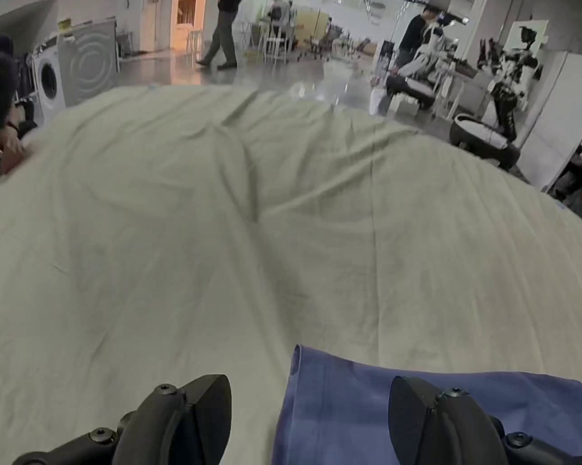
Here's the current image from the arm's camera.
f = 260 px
The range from the camera to the surface at column 240, row 355 is 151 mm.
Along the camera's viewing axis, the surface at column 257, row 177 is 302 mm out.
Of the surface at column 185, row 234 and the surface at column 284, row 310, nearest the camera position is the surface at column 284, row 310.
The surface at column 477, row 148 is at a depth of 1839 mm.
The surface at column 497, row 271 is at a depth of 246 mm.
